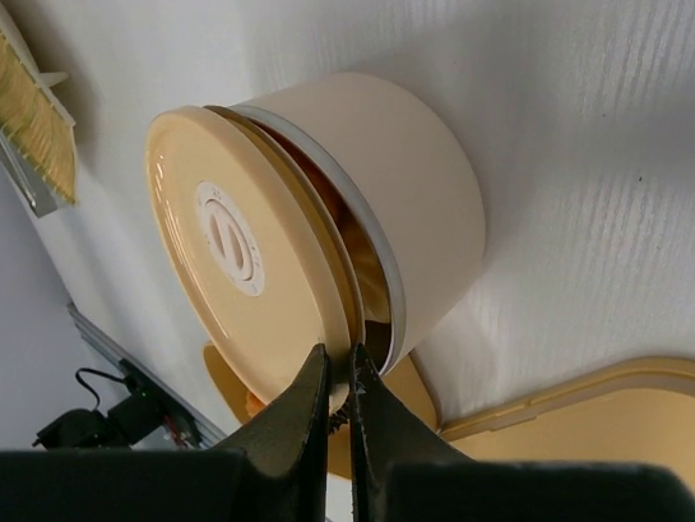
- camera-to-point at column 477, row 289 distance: 212 mm.
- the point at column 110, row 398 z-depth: 987 mm.
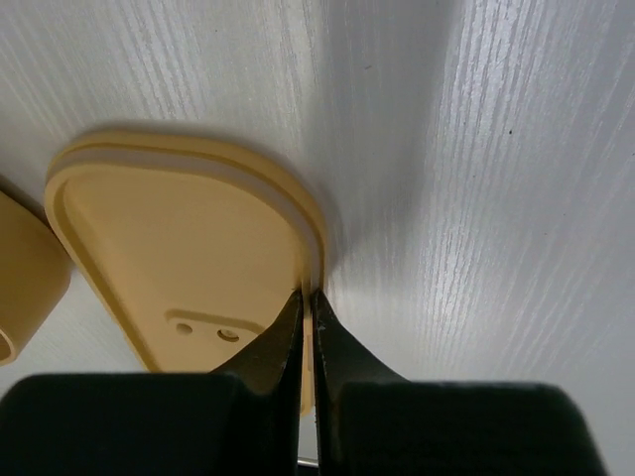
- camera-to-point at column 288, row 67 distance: 94 mm.
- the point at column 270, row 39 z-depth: 90 mm.
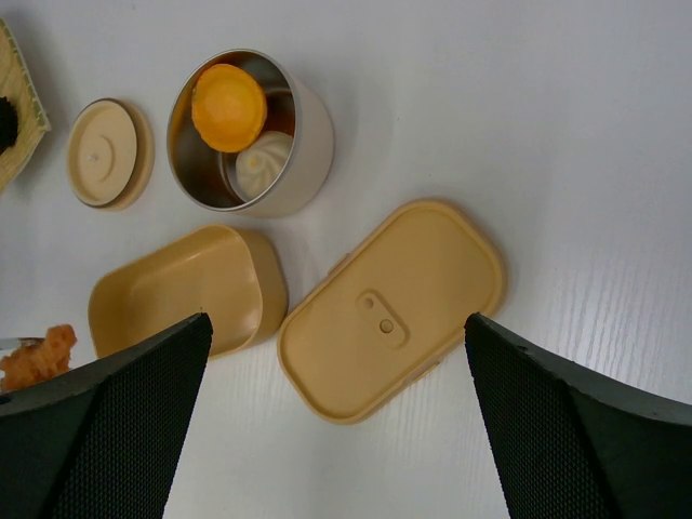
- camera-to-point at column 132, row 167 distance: 409 mm.
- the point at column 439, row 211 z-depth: 293 mm.
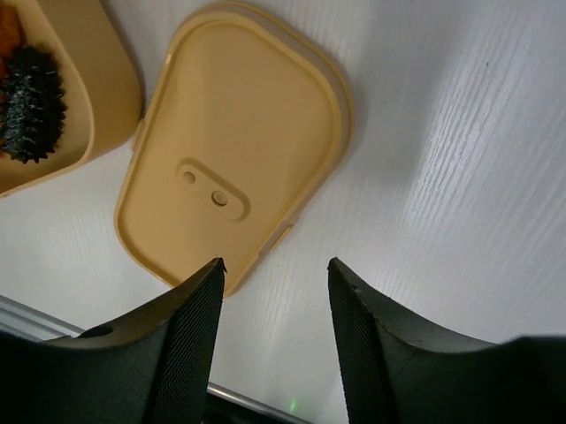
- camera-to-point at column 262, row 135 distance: 174 mm.
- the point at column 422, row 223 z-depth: 179 mm.
